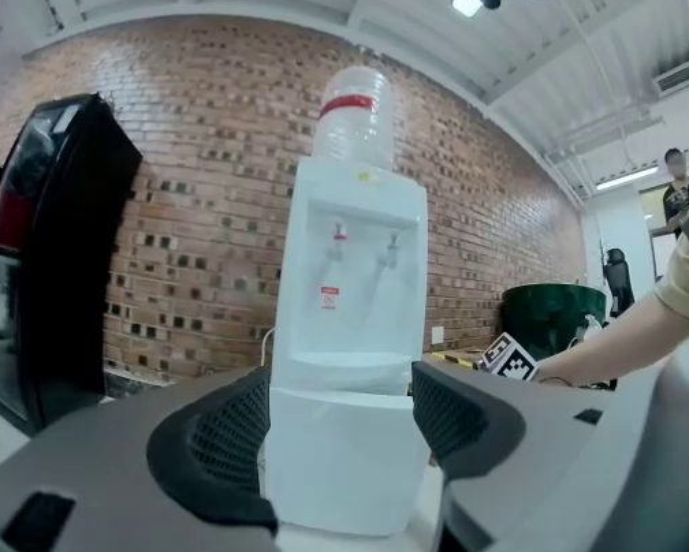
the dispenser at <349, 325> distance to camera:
400 mm
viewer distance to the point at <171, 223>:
668 mm
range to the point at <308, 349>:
365 mm
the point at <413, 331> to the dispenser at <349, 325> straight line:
137 mm
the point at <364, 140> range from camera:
468 mm
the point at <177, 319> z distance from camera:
665 mm
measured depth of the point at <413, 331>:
414 mm
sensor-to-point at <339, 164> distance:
384 mm
